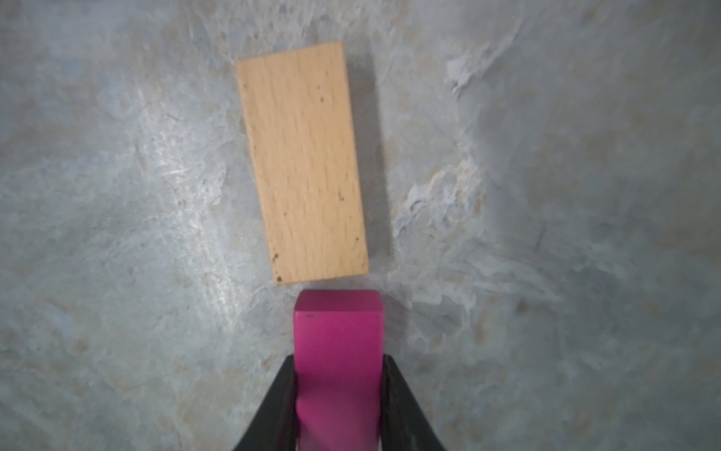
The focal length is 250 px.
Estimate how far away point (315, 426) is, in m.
0.081
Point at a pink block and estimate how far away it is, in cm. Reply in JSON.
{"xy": [336, 317], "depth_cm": 7.7}
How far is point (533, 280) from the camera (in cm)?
9.5
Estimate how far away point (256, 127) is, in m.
0.072
